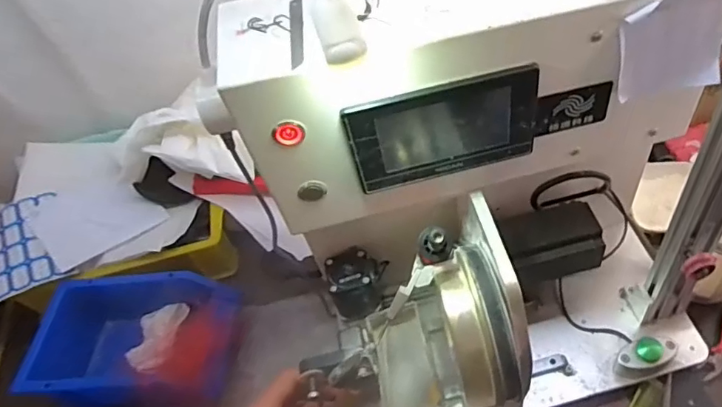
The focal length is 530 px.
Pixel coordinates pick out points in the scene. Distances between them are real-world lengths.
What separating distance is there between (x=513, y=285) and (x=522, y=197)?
0.623 ft

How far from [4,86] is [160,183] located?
28.2 centimetres

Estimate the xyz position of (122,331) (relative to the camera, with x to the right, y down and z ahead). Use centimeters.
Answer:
(-26.4, 14.3, 63.8)

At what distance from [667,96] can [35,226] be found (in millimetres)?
660

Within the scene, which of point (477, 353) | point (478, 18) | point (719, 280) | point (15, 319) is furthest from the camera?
point (15, 319)

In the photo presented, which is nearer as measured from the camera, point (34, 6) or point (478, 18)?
point (478, 18)

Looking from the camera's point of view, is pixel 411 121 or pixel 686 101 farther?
pixel 411 121

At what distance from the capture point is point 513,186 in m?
0.52

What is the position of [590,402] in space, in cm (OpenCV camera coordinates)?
(22.1, 19.1, 48.6)

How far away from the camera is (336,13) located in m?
0.30

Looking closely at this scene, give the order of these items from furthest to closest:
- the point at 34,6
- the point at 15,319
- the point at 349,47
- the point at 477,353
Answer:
the point at 15,319, the point at 34,6, the point at 477,353, the point at 349,47

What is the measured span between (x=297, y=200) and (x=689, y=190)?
0.985 ft

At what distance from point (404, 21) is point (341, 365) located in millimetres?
266

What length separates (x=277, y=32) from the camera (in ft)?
1.19

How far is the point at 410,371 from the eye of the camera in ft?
1.71

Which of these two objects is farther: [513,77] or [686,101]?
[686,101]

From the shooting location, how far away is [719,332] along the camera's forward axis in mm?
502

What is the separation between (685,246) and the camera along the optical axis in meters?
0.41

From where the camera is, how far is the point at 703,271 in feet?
1.30

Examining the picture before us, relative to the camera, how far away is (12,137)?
71.6 centimetres

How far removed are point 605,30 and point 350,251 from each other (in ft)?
1.00

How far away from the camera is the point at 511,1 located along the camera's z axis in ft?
1.11

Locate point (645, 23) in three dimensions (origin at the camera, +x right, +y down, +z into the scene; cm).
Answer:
(18.7, -11.9, 32.7)
